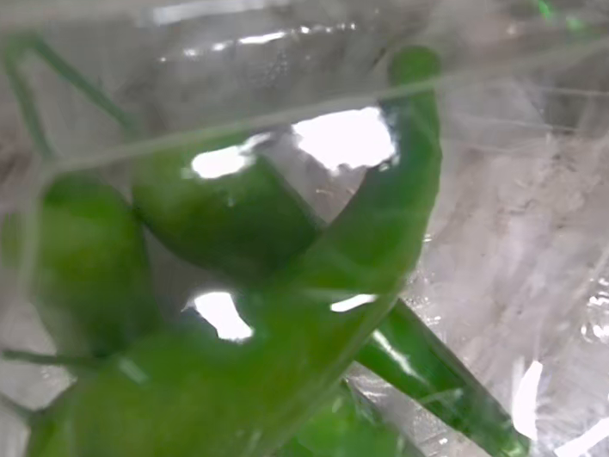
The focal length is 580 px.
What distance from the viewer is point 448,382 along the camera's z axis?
124 millimetres

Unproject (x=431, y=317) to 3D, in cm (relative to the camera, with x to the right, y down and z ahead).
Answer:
(3.6, 2.4, 16.1)

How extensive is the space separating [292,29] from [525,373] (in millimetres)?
124

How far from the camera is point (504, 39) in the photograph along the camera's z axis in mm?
147

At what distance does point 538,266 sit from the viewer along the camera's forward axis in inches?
6.72

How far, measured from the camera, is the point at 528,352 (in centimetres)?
17.9

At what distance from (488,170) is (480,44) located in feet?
0.10

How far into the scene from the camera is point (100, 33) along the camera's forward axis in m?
0.11

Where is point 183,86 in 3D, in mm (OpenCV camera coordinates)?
(-24, -27, 122)

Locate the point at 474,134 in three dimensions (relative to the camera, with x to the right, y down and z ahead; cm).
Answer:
(4.5, -2.3, 15.0)

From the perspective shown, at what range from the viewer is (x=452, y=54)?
0.14m

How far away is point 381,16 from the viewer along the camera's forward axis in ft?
0.44

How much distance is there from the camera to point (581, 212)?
0.17 metres

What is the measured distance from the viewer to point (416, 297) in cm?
15.8

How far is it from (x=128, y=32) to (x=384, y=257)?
65mm
